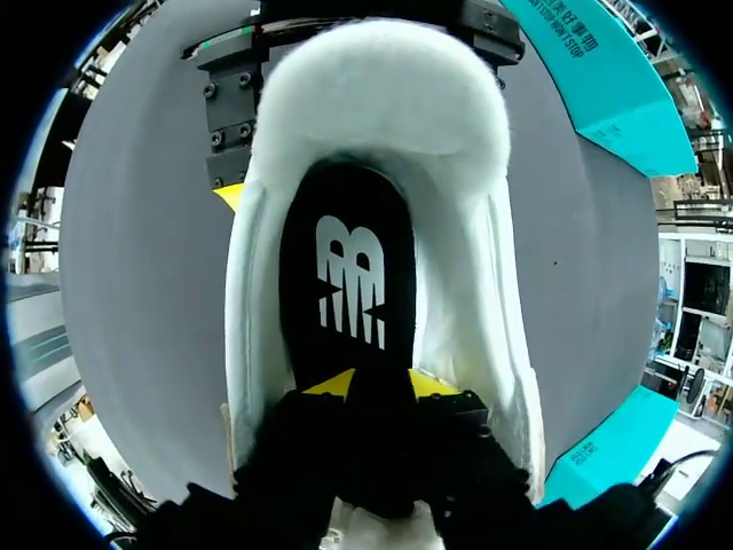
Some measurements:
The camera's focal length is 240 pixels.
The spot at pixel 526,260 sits one hundred fifty-six millimetres from the camera.
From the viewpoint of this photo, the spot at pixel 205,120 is one hundred eight millimetres away.
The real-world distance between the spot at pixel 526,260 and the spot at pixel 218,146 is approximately one hundred ninety-four millimetres.
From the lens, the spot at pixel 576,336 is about one hundred seventy-six millimetres away.
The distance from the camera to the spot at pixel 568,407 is one hundred ninety millimetres.
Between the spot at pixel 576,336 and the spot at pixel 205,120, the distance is three hundred sixty-nine millimetres.
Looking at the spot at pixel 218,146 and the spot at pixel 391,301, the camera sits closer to the spot at pixel 218,146.
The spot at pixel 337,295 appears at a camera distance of ninety-seven millimetres.
